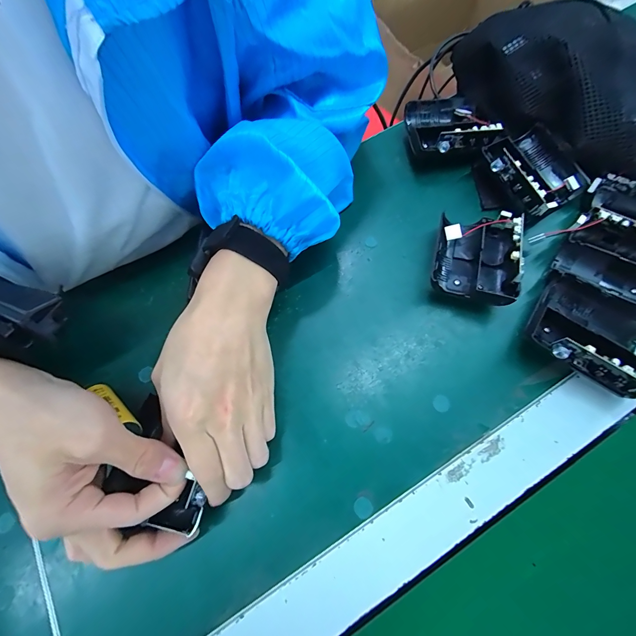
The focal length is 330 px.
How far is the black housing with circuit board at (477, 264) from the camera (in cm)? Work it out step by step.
Opposite edges: (503, 211), (503, 305)
True size ≈ 8.0 cm
Apparent size = 305 − 211 = 94 px
Distance = focal length × true size ÷ apparent size = 330 × 8.0 ÷ 94 = 28.1 cm
